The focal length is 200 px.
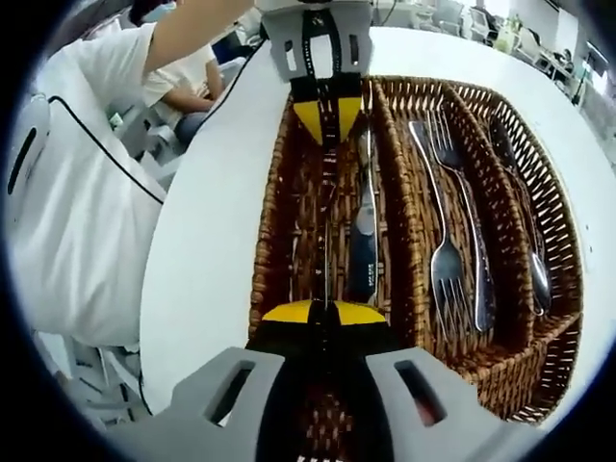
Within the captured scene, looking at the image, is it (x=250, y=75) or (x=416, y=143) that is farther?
(x=250, y=75)

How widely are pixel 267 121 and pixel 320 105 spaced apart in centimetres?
11.7

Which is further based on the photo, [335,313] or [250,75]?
[250,75]

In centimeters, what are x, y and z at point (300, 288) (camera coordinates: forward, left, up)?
(13.8, 1.3, -5.1)

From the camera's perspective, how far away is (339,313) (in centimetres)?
9.5

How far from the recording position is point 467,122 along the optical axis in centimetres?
13.5

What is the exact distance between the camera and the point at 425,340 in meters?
0.105

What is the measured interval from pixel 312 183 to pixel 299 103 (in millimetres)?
70

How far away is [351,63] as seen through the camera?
125 millimetres

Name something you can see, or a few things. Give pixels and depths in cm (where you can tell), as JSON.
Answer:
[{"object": "spoon", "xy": [540, 279]}, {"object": "tray", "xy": [274, 221], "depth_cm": 12.2}, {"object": "white table", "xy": [207, 250], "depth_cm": 17.4}, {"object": "knife", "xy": [364, 236], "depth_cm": 14.2}]

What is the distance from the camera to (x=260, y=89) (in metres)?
0.295

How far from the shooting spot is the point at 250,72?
1.151 ft

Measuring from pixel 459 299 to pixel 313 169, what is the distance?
0.160 m

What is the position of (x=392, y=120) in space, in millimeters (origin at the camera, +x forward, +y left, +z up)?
(139, -56, 73)

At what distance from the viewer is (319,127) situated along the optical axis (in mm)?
164

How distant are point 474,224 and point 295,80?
18.4 centimetres

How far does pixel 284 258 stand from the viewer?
135 mm
